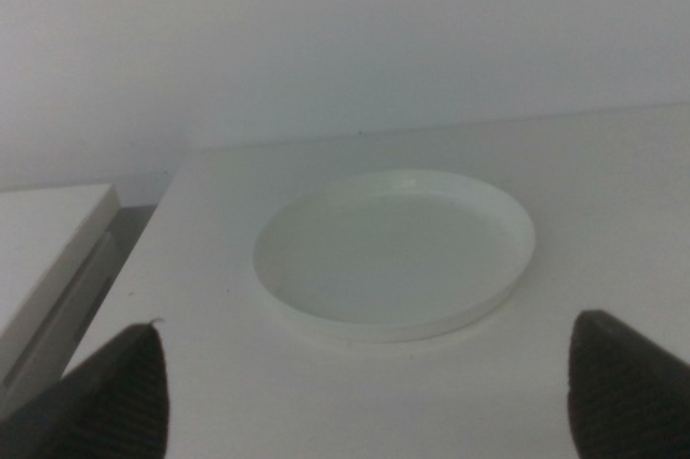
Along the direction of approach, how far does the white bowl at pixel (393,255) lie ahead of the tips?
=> 30.3 cm
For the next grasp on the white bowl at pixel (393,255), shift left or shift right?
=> right
